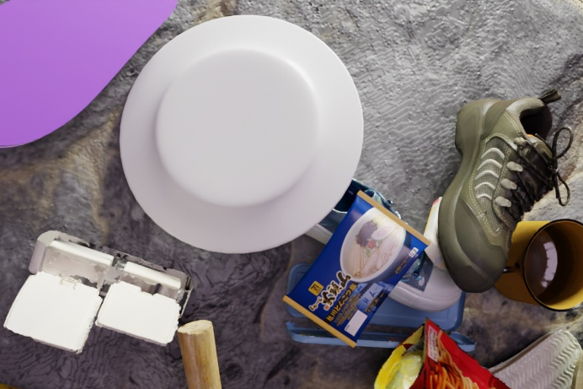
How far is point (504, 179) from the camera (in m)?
0.75
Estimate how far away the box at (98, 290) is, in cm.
70.2
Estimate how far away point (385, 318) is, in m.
0.80
